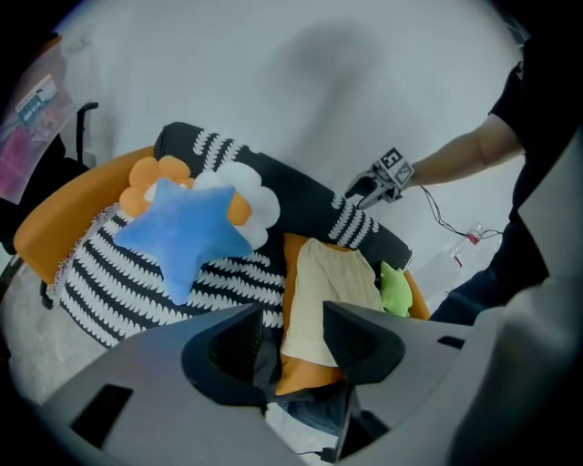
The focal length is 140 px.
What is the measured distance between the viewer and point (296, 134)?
45.5cm

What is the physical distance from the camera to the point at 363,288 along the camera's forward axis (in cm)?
43.4

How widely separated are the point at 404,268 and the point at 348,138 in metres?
0.903

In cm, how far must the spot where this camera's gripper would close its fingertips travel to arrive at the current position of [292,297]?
27.8

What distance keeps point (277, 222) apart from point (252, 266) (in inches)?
8.82

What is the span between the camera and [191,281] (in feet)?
0.932

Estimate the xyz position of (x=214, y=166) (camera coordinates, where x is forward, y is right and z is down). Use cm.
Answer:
(44.4, -28.9, -25.5)

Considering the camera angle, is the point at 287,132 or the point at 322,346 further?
the point at 287,132

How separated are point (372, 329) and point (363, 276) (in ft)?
1.698

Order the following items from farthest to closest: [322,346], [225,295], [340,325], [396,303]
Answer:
[396,303] → [225,295] → [322,346] → [340,325]

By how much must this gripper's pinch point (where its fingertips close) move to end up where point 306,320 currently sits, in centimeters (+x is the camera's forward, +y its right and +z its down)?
(18.8, 2.7, 15.6)

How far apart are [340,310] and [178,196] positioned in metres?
0.408

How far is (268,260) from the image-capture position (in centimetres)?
49.7

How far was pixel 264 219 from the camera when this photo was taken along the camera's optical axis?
0.502 meters

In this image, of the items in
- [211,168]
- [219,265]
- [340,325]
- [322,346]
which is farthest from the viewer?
[211,168]

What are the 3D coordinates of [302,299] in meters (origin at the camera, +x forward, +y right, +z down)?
(0.337, 0.029, 0.172)

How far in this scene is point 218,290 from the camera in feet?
1.070

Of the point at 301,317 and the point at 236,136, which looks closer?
the point at 301,317

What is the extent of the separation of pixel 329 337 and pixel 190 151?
2.133 feet

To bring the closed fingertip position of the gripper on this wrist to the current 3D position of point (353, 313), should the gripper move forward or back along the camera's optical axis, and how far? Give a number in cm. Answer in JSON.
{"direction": "back", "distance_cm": 4.1}

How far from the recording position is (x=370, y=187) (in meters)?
0.385

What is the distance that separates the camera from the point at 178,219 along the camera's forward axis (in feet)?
0.839

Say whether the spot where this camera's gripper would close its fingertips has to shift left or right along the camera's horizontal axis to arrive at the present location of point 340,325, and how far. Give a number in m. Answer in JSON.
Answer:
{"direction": "right", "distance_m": 0.022}

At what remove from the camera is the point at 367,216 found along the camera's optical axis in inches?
25.14

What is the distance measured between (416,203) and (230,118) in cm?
98.3

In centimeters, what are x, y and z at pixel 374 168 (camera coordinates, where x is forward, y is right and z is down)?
(34.3, 24.1, -19.0)

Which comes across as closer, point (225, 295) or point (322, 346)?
point (322, 346)
